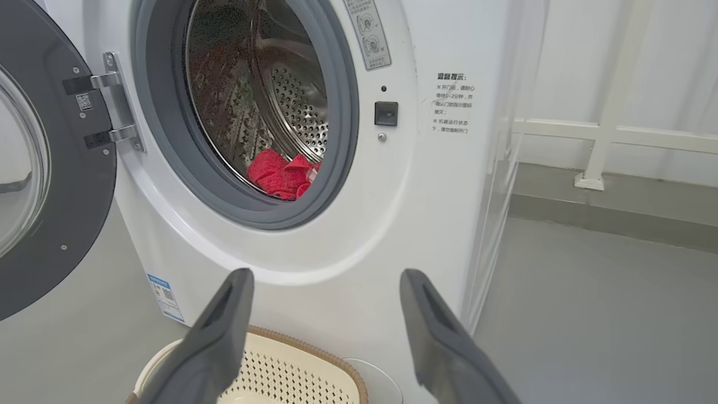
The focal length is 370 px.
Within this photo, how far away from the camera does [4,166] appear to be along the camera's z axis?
38.3 cm

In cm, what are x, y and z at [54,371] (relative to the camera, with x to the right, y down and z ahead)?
(-53.8, 30.2, 57.3)

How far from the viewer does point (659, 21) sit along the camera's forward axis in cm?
83.8

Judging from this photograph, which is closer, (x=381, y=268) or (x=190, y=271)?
(x=381, y=268)

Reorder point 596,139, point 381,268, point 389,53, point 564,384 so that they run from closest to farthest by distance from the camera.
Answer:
point 389,53, point 381,268, point 564,384, point 596,139

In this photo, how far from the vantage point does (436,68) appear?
289 millimetres

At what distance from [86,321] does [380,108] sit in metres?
0.754

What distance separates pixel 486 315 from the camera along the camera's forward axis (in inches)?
28.36

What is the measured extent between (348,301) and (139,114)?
0.377 metres

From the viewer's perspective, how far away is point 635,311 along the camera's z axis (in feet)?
2.432

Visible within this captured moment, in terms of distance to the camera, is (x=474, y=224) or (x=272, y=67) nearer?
(x=474, y=224)

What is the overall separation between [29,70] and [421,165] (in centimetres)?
44.4

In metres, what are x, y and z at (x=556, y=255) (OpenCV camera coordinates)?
(0.448, 0.125, 0.898)

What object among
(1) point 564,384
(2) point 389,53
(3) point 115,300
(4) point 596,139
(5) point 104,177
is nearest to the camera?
(2) point 389,53

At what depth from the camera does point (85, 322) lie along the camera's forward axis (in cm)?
68.8

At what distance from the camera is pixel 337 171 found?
38.5cm

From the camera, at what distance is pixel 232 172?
21.80 inches

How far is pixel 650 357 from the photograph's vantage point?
2.108 ft

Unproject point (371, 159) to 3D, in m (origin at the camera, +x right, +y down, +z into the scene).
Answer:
(0.011, -0.041, 0.365)

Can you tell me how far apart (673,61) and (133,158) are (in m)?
1.088

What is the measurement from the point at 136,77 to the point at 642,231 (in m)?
1.063

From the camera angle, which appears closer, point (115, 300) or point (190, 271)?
point (190, 271)

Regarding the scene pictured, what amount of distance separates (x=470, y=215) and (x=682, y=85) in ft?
2.812
